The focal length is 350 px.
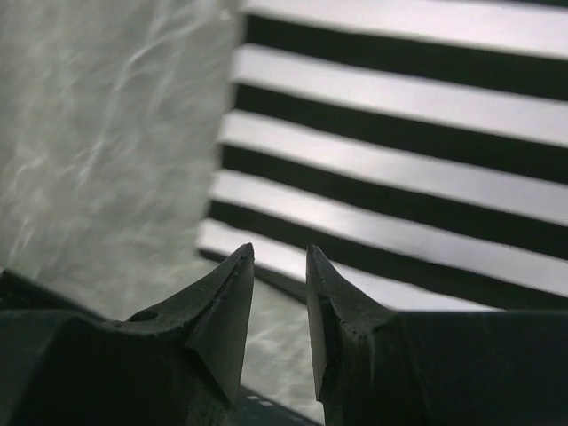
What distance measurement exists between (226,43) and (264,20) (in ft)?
0.089

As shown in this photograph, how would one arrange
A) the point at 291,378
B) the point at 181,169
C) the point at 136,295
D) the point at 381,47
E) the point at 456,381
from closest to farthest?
the point at 456,381 → the point at 381,47 → the point at 181,169 → the point at 291,378 → the point at 136,295

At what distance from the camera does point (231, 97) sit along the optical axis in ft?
0.713

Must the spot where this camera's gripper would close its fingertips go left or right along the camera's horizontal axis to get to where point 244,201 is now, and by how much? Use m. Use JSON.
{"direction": "left", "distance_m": 0.026}

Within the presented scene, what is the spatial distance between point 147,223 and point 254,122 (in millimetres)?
117

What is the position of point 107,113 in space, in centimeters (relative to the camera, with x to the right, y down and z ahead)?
(-13.1, -7.0, 24.7)

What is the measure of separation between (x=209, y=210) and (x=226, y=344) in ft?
0.514

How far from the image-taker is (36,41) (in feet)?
0.817

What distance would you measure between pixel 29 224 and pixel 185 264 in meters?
0.157

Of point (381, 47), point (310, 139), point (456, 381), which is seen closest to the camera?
point (456, 381)

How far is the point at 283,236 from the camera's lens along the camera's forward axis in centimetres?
23.2

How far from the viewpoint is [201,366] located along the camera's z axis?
72 mm

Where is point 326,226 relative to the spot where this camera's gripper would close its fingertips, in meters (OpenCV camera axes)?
(0.028, -0.009, 0.072)

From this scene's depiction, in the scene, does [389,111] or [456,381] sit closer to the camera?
[456,381]

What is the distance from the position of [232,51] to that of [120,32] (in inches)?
3.23

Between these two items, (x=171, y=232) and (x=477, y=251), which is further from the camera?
(x=171, y=232)

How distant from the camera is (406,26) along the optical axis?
0.585 ft

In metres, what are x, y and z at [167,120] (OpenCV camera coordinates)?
(-0.084, -0.062, 0.235)

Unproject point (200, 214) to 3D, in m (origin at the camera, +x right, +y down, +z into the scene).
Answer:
(-0.064, 0.002, 0.247)

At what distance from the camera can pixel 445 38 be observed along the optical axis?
0.574 feet

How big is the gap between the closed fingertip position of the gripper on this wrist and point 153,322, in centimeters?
8.3

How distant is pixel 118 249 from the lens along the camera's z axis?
0.280m

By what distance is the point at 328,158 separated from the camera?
209 mm

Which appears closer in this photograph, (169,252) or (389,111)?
(389,111)

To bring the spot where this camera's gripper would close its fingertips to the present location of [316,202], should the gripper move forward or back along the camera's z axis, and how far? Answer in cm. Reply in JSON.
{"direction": "forward", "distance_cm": 7.0}

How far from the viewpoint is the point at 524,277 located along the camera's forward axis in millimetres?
195

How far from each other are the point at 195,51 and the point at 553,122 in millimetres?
203
